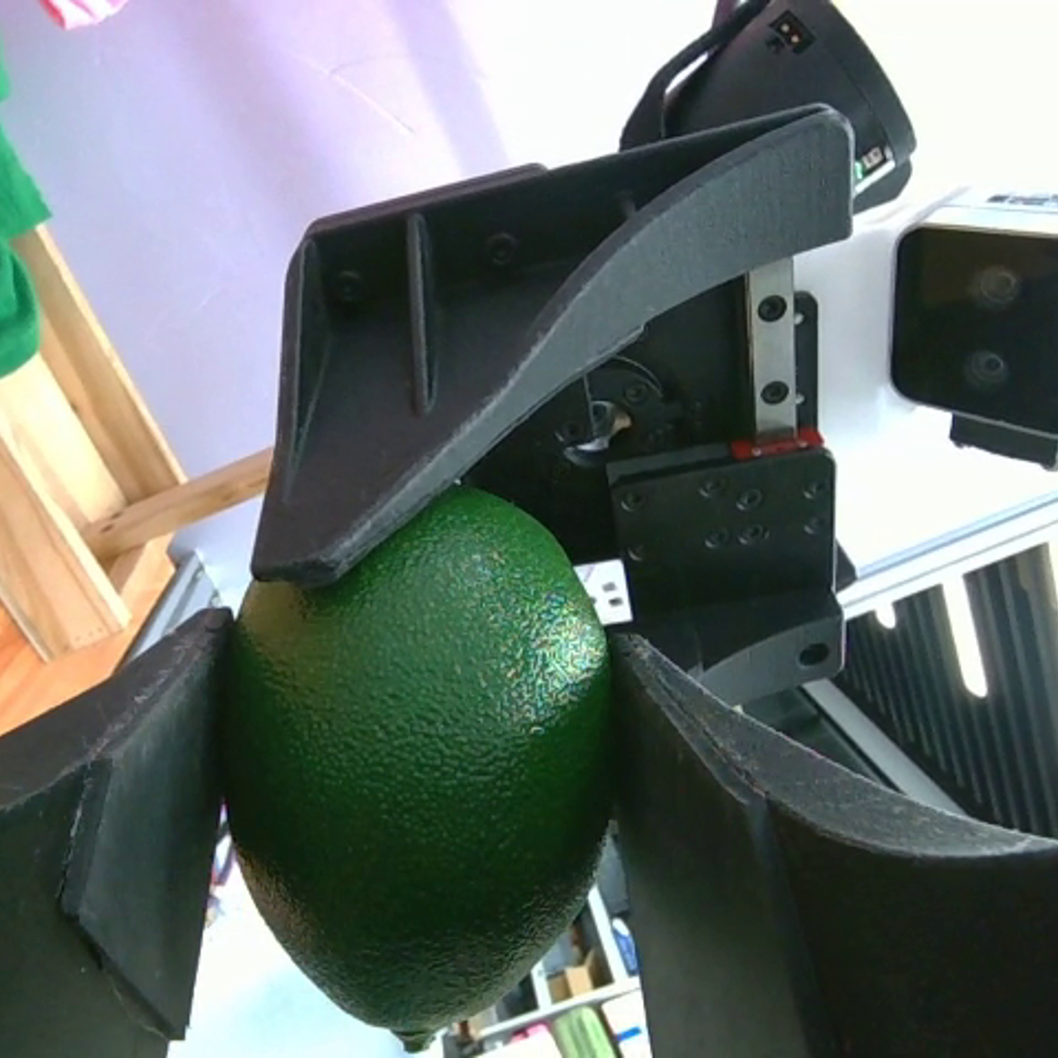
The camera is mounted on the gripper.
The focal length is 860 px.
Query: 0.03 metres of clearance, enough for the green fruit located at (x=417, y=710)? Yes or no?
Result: no
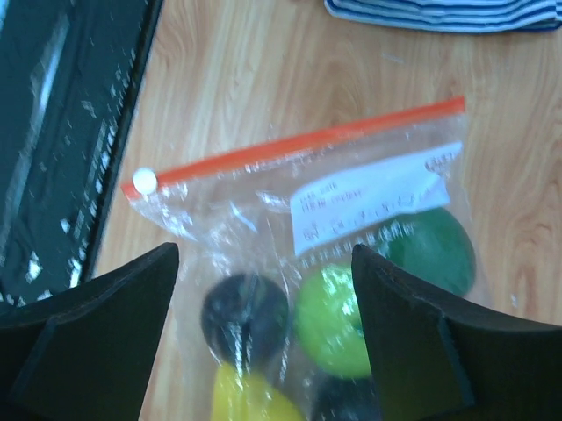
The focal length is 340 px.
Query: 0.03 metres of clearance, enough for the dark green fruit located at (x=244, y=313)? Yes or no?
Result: no
